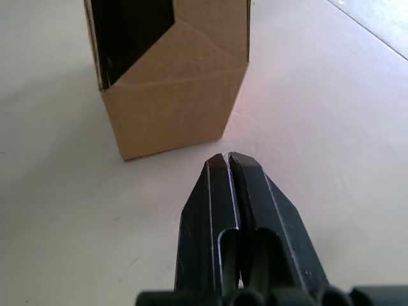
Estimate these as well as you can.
Work out how far the box at x=172, y=95 is from the spot at x=114, y=123. -> ~31 mm.
Which is farther away in this picture, the spot at x=369, y=72 or the box at x=172, y=95? -> The spot at x=369, y=72.
What's the distance from my viewpoint to the spot at x=120, y=76? -> ~99 mm.
quick q: the spot at x=162, y=160 under 63 mm from the cam? (yes/no) -> No.
Looking from the camera, how much further away is the spot at x=322, y=24 than the spot at x=395, y=78? -> ~34 mm.
Measure the spot at x=322, y=24 to the spot at x=162, y=160, straight line. -> ~190 mm.
Which of the spot at x=213, y=32 or the spot at x=114, y=123 is the shorter distance from the camera? -> The spot at x=213, y=32.
I'd like to know the distance between the spot at x=395, y=78 and the spot at x=369, y=72. -> ~19 mm.
